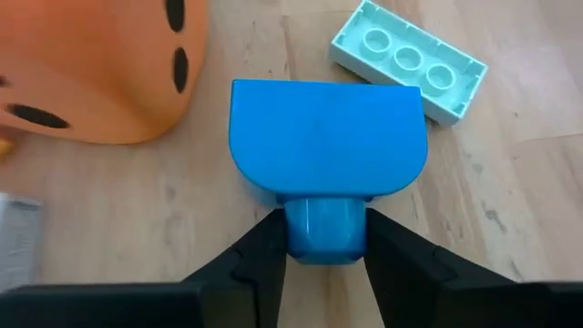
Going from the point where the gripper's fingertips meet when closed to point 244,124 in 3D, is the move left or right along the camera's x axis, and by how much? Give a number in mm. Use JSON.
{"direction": "left", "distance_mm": 25}

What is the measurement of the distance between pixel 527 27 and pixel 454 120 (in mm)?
84

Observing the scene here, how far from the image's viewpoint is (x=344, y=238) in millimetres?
84

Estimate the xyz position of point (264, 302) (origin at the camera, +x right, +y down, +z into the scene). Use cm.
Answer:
(-0.7, 3.2, 6.8)

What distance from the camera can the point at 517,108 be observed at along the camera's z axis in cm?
13.8

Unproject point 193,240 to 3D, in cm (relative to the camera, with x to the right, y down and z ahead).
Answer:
(-3.8, 2.8, 11.2)

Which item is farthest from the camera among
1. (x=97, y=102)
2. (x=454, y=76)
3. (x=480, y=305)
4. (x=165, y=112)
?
(x=454, y=76)

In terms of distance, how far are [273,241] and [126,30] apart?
6.6cm

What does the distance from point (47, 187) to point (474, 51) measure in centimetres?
20.1

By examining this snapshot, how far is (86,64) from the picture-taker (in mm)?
69

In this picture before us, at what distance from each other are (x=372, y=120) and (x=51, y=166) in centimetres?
12.6

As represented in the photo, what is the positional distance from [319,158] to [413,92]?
0.038 meters

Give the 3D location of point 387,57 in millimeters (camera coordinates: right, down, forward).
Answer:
(41, -48, 129)

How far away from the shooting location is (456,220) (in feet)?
0.394

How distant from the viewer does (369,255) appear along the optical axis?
0.093 m

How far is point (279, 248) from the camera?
84 mm

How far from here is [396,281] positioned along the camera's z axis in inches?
2.97

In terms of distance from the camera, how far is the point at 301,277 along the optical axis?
110mm

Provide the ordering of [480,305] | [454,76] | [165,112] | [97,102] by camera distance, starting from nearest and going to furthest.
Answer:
[480,305], [97,102], [165,112], [454,76]

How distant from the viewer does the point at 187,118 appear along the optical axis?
12.7 cm

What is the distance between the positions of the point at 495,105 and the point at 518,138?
18 mm

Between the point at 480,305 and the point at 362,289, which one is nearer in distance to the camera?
the point at 480,305

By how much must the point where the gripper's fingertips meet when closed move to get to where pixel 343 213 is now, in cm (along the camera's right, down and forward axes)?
(0.4, -0.6, -2.4)

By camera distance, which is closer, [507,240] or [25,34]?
[25,34]

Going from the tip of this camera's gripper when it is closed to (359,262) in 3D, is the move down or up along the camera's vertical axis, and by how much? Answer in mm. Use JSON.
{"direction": "down", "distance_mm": 18}

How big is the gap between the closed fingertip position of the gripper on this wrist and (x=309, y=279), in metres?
0.023

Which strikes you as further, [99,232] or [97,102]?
[99,232]
